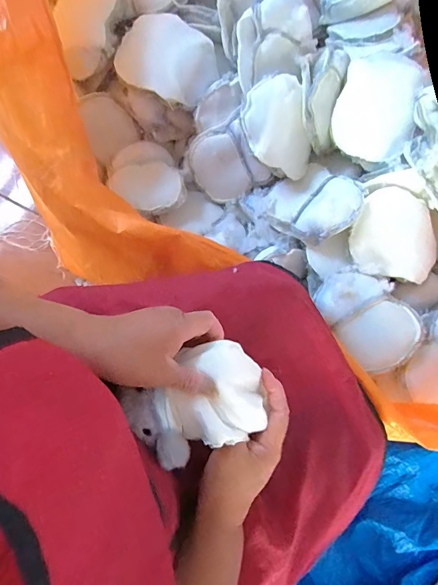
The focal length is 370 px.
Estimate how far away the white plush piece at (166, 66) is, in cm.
66.4
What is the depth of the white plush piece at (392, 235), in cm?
63.6
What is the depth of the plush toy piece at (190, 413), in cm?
35.5
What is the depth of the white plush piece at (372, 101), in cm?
63.7
